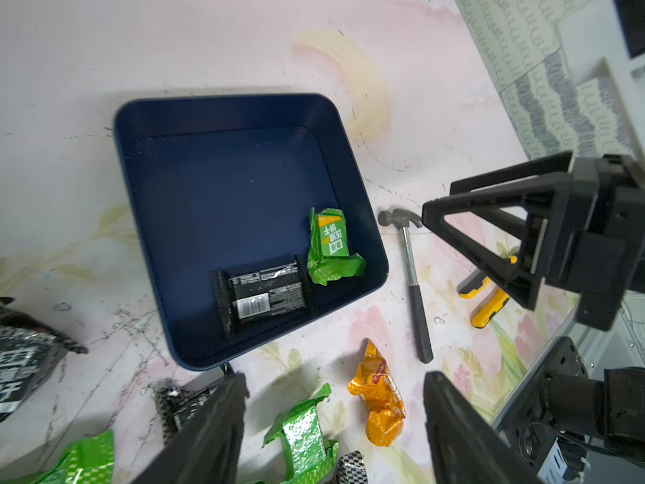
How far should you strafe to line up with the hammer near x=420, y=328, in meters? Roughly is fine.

0.10 meters right

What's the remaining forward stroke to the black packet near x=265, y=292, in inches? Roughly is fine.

5 inches

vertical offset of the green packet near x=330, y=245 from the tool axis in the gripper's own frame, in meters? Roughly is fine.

0.05 meters down

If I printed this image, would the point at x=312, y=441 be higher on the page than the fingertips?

Nope

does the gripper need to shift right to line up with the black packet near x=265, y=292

Nope

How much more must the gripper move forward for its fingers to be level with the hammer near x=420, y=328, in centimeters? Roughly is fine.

18 centimeters

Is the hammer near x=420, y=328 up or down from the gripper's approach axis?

Down

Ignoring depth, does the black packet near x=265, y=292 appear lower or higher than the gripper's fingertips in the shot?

Higher

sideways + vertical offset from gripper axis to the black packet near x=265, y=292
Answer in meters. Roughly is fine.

0.06 meters left; 0.07 meters down

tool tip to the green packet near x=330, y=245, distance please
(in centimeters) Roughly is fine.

19 centimeters

